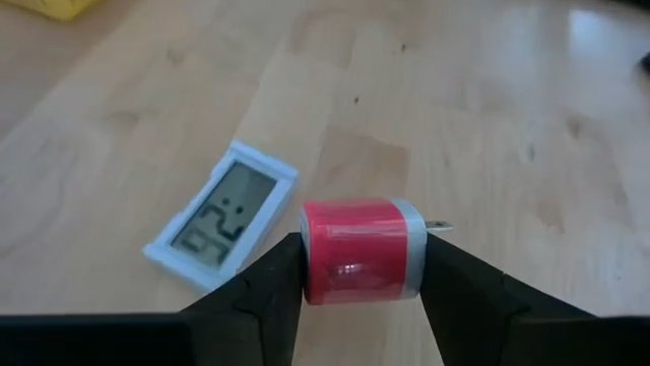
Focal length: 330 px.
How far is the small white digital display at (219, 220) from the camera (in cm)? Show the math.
Real size ≈ 4.5 cm
Endpoints: (194, 257), (254, 170)
Size in pixels = √((254 − 194)² + (257 − 170)²) = 106 px
Depth = focal length × real size / size in pixels = 330 × 4.5 / 106 = 14.0 cm
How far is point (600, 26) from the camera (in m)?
0.311
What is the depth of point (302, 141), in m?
0.180
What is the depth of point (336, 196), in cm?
16.6
